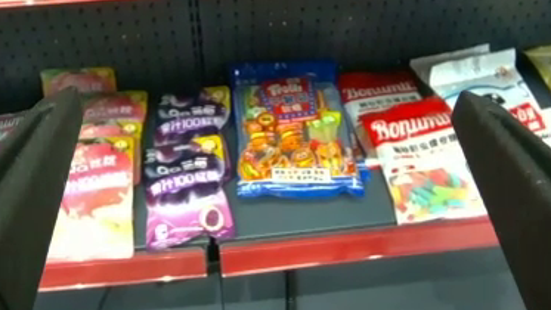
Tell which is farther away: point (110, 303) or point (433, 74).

point (110, 303)

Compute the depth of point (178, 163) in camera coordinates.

65.1cm

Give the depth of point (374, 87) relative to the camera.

75.9cm

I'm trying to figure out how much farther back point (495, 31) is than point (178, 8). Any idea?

13.8cm

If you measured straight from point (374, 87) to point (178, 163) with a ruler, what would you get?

32.7cm

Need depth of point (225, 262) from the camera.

60.2cm

